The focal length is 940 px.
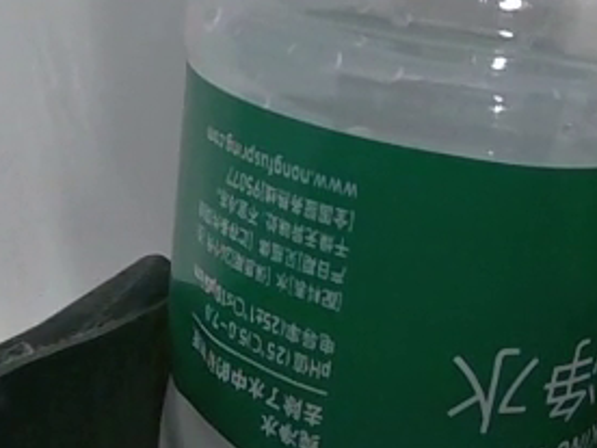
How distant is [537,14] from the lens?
0.093 m

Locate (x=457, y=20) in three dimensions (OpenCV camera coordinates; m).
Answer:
(0.016, -0.021, 0.093)

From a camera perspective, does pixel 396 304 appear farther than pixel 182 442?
No

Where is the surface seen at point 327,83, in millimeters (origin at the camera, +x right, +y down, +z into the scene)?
(3, -14, 92)

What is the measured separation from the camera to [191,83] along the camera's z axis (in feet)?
0.343

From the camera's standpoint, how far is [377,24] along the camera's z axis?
0.307 ft

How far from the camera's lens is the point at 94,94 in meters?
0.158

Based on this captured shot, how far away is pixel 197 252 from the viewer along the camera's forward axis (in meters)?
0.106

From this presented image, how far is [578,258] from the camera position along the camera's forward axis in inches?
3.68

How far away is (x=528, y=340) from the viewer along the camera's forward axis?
95 millimetres

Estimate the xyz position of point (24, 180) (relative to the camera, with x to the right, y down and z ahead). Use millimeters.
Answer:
(-46, -8, 164)

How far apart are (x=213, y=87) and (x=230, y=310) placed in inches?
0.94

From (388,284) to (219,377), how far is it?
2.4cm

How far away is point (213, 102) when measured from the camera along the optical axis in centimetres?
9.9

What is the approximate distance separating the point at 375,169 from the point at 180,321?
0.114 feet

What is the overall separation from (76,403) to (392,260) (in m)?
0.037

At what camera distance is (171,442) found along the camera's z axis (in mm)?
118

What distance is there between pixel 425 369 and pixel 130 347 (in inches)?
1.54

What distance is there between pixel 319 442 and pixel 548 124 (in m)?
0.041
